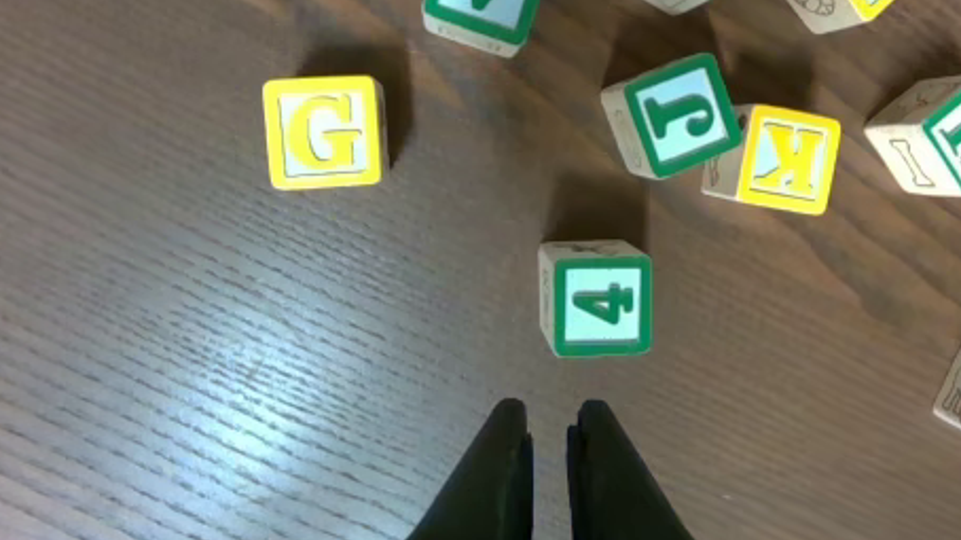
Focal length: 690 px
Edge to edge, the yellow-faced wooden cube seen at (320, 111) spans 3.1 cm.
